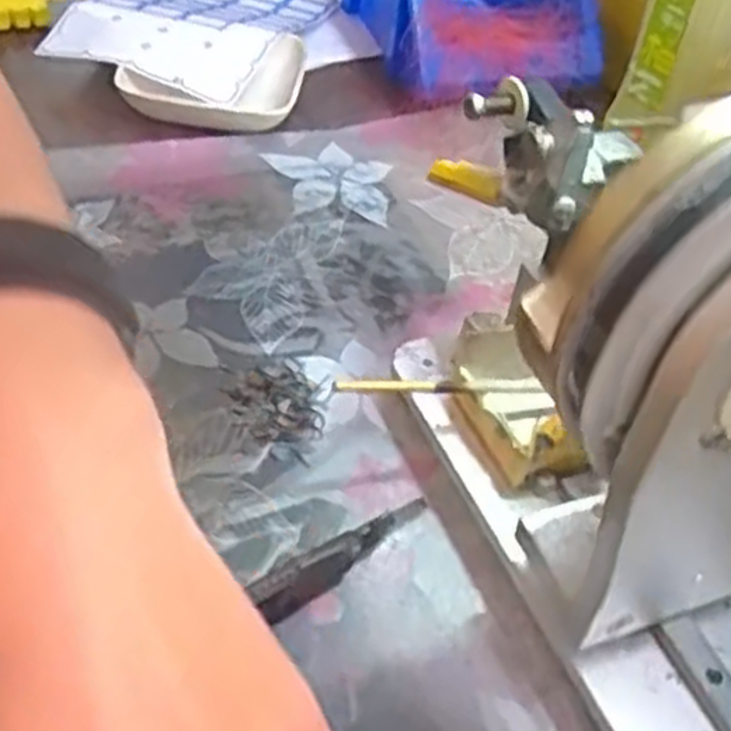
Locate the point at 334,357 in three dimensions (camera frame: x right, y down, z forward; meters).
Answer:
(-0.013, -0.004, 0.454)

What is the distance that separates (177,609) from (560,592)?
0.488 ft

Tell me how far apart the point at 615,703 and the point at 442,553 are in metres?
0.086

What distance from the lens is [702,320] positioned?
0.239 meters

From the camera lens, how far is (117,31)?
0.599m

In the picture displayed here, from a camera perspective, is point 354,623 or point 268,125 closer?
point 354,623

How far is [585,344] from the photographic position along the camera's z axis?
0.820ft

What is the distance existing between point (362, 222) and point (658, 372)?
0.976 feet

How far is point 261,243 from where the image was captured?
512 mm

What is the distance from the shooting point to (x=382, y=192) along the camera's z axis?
55.1cm

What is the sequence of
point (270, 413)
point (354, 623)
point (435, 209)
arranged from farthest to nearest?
point (435, 209) > point (270, 413) > point (354, 623)

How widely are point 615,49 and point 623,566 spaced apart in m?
0.484

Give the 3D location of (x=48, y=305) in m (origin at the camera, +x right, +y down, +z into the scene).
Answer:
(-0.080, -0.015, 0.262)

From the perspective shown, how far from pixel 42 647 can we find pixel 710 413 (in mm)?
161

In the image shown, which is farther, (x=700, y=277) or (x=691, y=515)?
(x=691, y=515)

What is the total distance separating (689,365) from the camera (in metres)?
0.248

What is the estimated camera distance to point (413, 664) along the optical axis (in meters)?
0.350

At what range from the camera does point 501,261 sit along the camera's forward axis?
525mm

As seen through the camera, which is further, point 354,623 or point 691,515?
point 354,623

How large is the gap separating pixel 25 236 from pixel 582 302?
0.485 ft

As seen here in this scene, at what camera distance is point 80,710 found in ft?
0.656

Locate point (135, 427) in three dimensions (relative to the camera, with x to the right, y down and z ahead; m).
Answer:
(-0.054, 0.014, 0.248)

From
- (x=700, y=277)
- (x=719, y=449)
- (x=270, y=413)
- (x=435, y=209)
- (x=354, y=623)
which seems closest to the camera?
(x=700, y=277)
